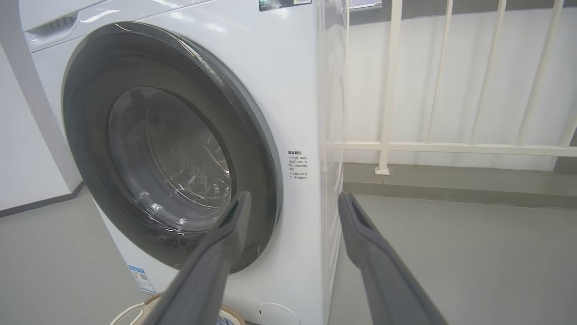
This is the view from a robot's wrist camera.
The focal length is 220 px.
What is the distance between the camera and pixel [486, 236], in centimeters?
75.6 centimeters
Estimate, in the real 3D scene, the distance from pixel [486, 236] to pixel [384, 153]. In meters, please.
0.490 meters
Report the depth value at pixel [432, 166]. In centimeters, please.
115.3 centimeters
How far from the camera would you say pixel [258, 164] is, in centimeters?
30.1 centimeters
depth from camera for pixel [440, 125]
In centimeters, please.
100.8 centimeters
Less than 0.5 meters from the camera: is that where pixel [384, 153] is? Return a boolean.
false
